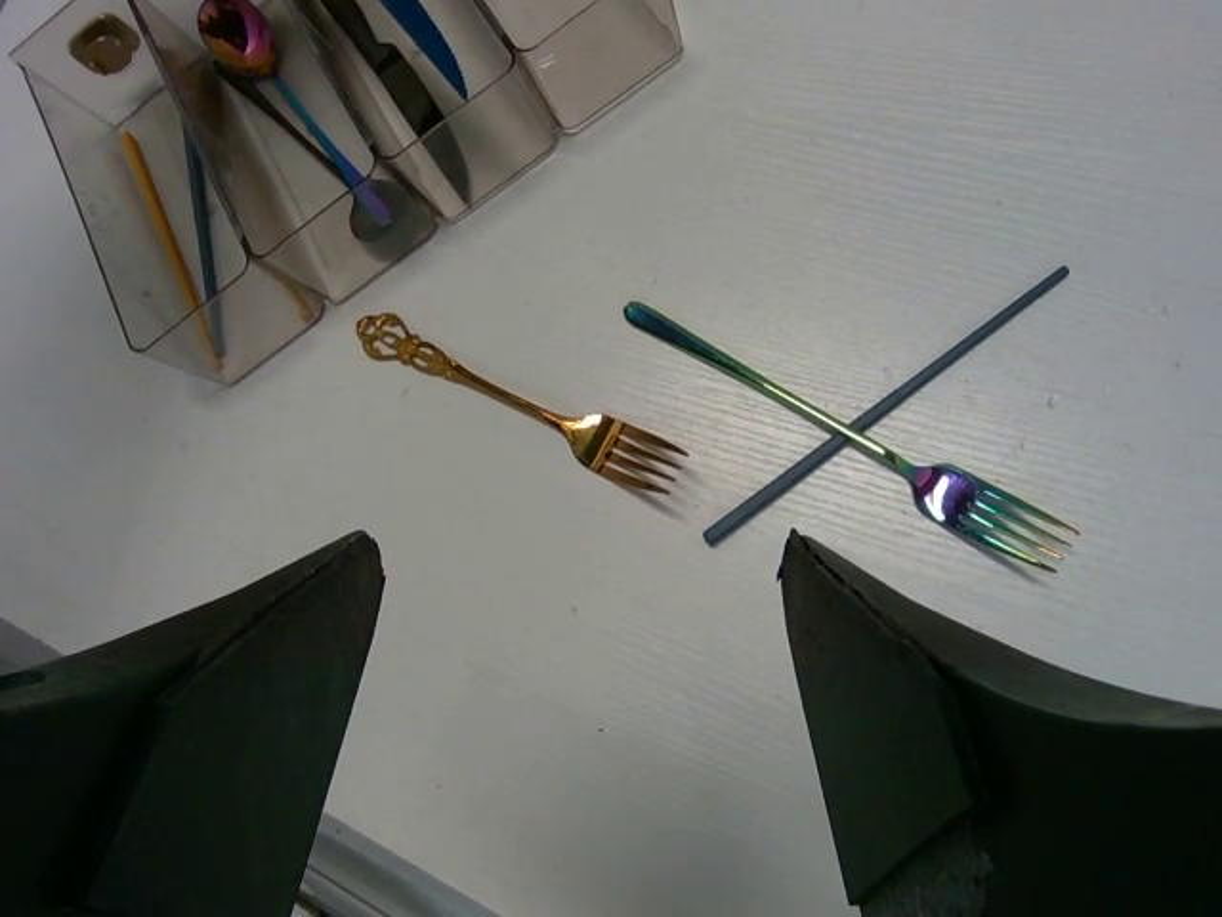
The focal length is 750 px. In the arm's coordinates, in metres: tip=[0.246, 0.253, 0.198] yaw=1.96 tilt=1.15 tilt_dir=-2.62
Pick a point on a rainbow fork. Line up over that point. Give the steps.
Rainbow fork: at (841, 430)
Where the gripper would land: (720, 608)
Error right in the image ~ 0.054 m
Error up in the image ~ 0.074 m
Image right, in the arm's axes = (cos(yaw), sin(yaw)) = (cos(1.96), sin(1.96)) = (-0.379, 0.925)
Image up, in the arm's axes = (-sin(yaw), cos(yaw)) = (-0.925, -0.379)
Move = error right * image right + error up * image up = 0.054 * (-0.379, 0.925) + 0.074 * (-0.925, -0.379) = (-0.089, 0.022) m
Target = tip + move = (0.246, 0.253) + (-0.089, 0.022) = (0.157, 0.275) m
Length of the move = sqrt((-0.089)**2 + 0.022**2) = 0.092 m
Lined up already (within 0.02 m)? 0.092 >= 0.02, so no
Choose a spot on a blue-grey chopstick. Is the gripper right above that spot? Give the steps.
Blue-grey chopstick: at (888, 404)
Where the gripper would land: (720, 608)
Error right in the image ~ 0.074 m
Error up in the image ~ 0.084 m
Image right, in the arm's axes = (cos(yaw), sin(yaw)) = (cos(1.96), sin(1.96)) = (-0.379, 0.925)
Image up, in the arm's axes = (-sin(yaw), cos(yaw)) = (-0.925, -0.379)
Move = error right * image right + error up * image up = 0.074 * (-0.379, 0.925) + 0.084 * (-0.925, -0.379) = (-0.106, 0.037) m
Target = tip + move = (0.246, 0.253) + (-0.106, 0.037) = (0.140, 0.290) m
Length of the move = sqrt((-0.106)**2 + 0.037**2) = 0.112 m
Lined up (within 0.02 m)? 0.112 >= 0.02, so no
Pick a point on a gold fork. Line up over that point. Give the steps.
Gold fork: at (516, 398)
Where the gripper would land: (720, 608)
Error right in the image ~ -0.095 m
Error up in the image ~ 0.102 m
Image right, in the arm's axes = (cos(yaw), sin(yaw)) = (cos(1.96), sin(1.96)) = (-0.379, 0.925)
Image up, in the arm's axes = (-sin(yaw), cos(yaw)) = (-0.925, -0.379)
Move = error right * image right + error up * image up = -0.095 * (-0.379, 0.925) + 0.102 * (-0.925, -0.379) = (-0.058, -0.127) m
Target = tip + move = (0.246, 0.253) + (-0.058, -0.127) = (0.188, 0.126) m
Length of the move = sqrt((-0.058)**2 + (-0.127)**2) = 0.140 m
Lined up already (within 0.02 m)? 0.140 >= 0.02, so no
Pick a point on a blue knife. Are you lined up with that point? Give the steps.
Blue knife: at (424, 42)
Where the gripper would land: (720, 608)
Error right in the image ~ -0.157 m
Error up in the image ~ 0.317 m
Image right, in the arm's axes = (cos(yaw), sin(yaw)) = (cos(1.96), sin(1.96)) = (-0.379, 0.925)
Image up, in the arm's axes = (-sin(yaw), cos(yaw)) = (-0.925, -0.379)
Move = error right * image right + error up * image up = -0.157 * (-0.379, 0.925) + 0.317 * (-0.925, -0.379) = (-0.234, -0.265) m
Target = tip + move = (0.246, 0.253) + (-0.234, -0.265) = (0.012, -0.012) m
Length of the move = sqrt((-0.234)**2 + (-0.265)**2) = 0.354 m
Lined up (within 0.02 m)? 0.354 >= 0.02, so no
